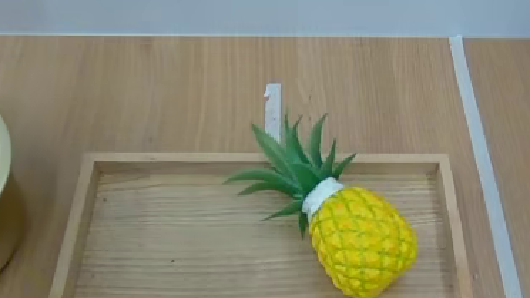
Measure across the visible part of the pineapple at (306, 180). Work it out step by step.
Real size ≈ 13.0 cm
Endpoints: (252, 126), (400, 274)
Size in the image = sqrt((400 - 252)^2 + (274 - 126)^2) = 209 px
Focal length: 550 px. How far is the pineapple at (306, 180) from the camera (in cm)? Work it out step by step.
Distance from the camera = focal length * real size / size in the image = 550 * 13.0 / 209 = 34.2 cm
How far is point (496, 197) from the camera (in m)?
0.415
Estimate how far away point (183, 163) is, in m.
0.389
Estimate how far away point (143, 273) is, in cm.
35.9
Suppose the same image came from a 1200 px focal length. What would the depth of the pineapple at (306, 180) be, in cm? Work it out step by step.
Distance from the camera = focal length * real size / size in the image = 1200 * 13.0 / 209 = 74.6 cm
